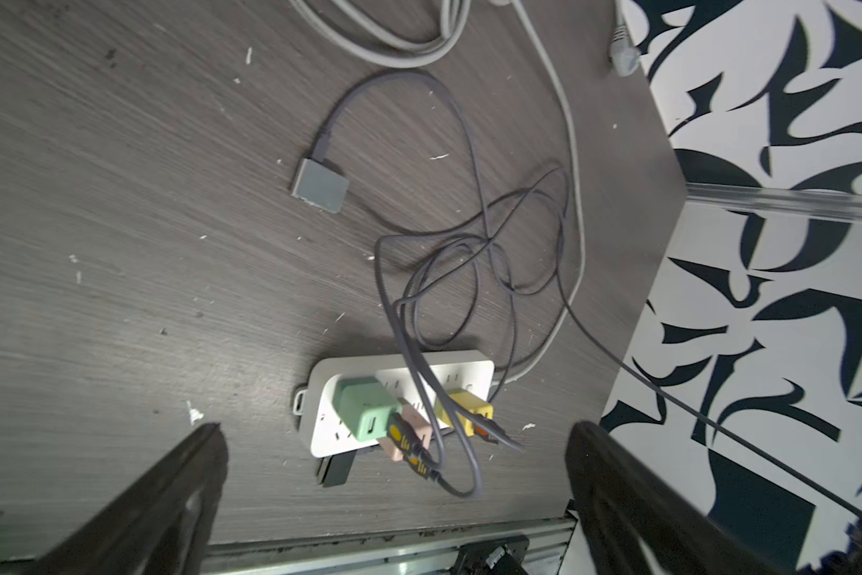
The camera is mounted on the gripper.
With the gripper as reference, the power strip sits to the right.
